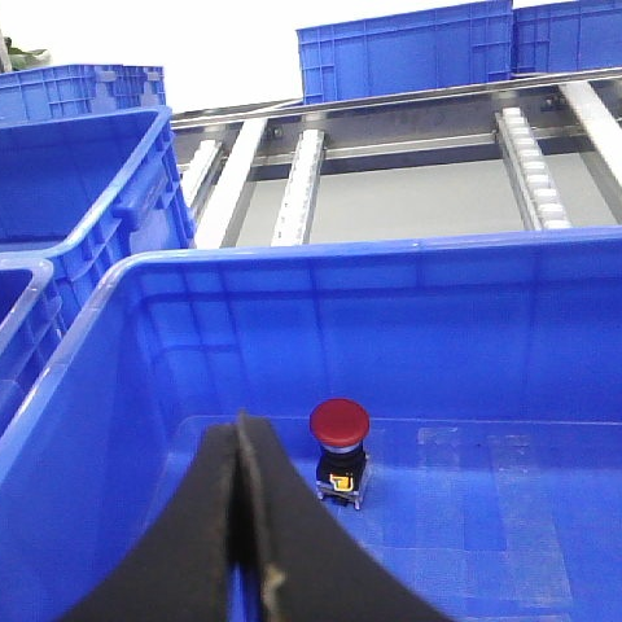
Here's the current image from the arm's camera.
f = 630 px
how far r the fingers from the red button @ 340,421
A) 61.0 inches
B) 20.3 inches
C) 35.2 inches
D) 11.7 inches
D)
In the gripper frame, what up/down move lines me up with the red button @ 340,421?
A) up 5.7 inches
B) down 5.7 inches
B)
